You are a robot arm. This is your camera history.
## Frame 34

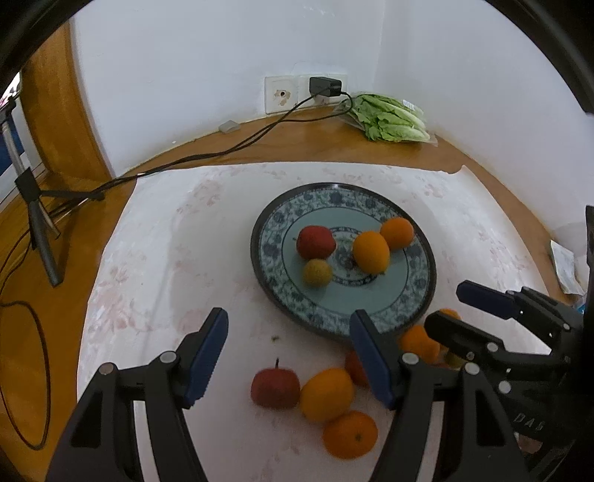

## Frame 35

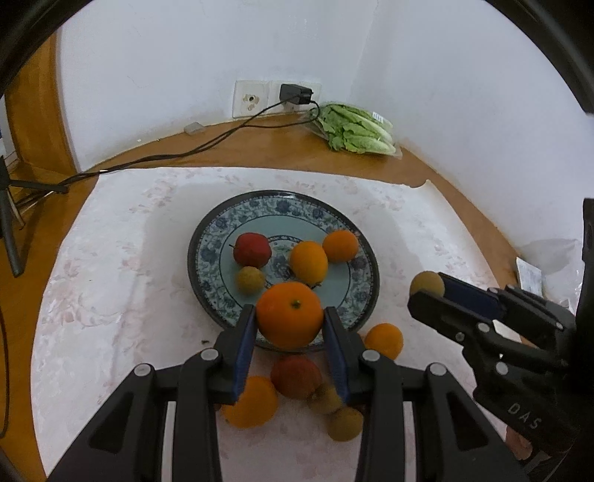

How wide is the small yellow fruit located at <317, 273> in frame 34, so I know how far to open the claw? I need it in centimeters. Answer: The width across the small yellow fruit located at <317, 273> in frame 34 works out to 2.3 centimeters.
